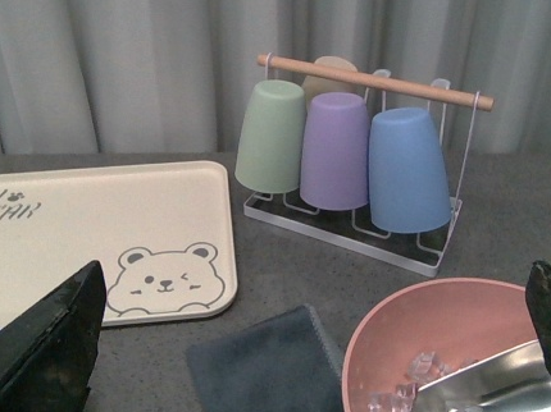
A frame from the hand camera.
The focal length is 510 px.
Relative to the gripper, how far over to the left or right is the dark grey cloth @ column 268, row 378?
6 millimeters left.
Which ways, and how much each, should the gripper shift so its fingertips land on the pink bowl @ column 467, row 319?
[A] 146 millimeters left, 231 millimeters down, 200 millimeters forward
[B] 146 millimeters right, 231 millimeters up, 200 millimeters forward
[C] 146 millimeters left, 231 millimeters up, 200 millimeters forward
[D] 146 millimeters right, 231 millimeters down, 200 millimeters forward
[D] 146 millimeters right, 231 millimeters down, 200 millimeters forward
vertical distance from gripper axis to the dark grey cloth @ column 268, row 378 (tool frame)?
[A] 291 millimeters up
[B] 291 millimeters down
[B] 291 millimeters down
